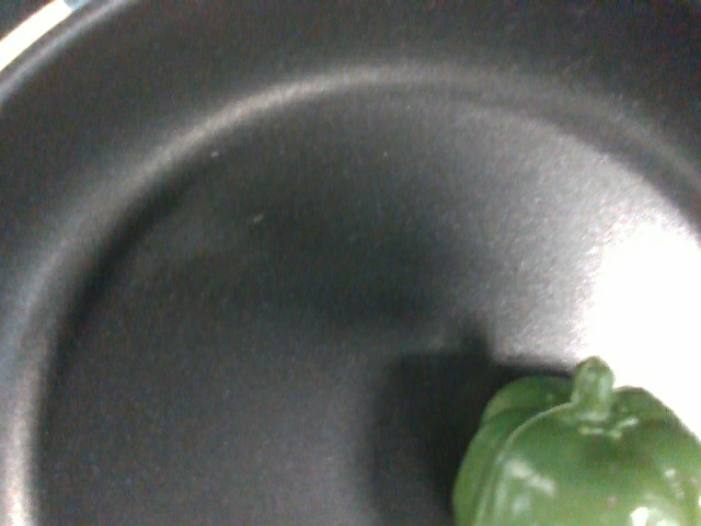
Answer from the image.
Q: Tell me the distance from the viewpoint to the surface at [610, 143]. [m] No need to be exact. Return JSON.
A: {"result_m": 0.15}
Q: Looking at this photo, what's the depth of the surface at [520, 112]? [m] No need to be exact. Return JSON.
A: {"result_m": 0.16}
Q: What's the distance to the surface at [671, 130] from the camera position? [m] No need to be exact. Return JSON.
A: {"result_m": 0.15}
Q: Judging from the image, how far is the surface at [175, 343] from the surface at [520, 112]? [m] No need to be exact. Return JSON.
A: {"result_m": 0.10}
